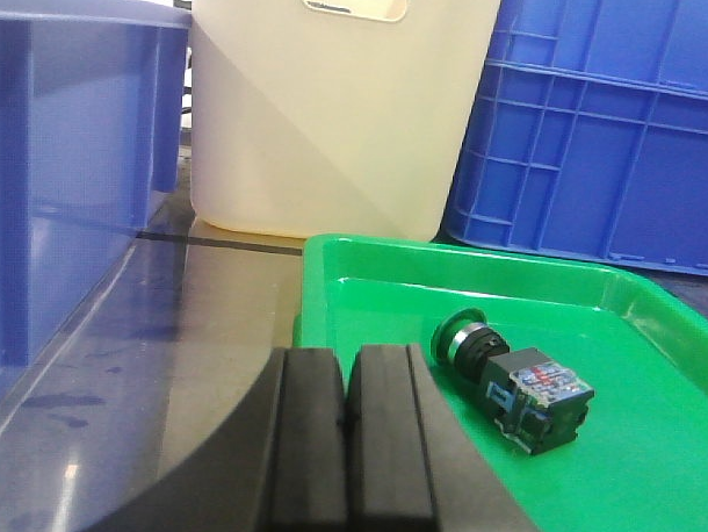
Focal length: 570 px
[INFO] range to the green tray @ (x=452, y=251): 425 millimetres.
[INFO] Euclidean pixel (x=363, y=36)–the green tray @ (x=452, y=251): 171 millimetres.
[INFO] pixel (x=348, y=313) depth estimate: 373 millimetres.
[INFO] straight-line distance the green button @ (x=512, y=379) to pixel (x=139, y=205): 284 millimetres.
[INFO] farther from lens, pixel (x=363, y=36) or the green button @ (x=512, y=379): Pixel (x=363, y=36).
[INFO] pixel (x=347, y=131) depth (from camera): 443 millimetres.
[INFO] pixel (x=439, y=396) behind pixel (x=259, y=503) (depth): 27 millimetres.
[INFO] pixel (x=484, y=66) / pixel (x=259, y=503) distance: 471 millimetres.
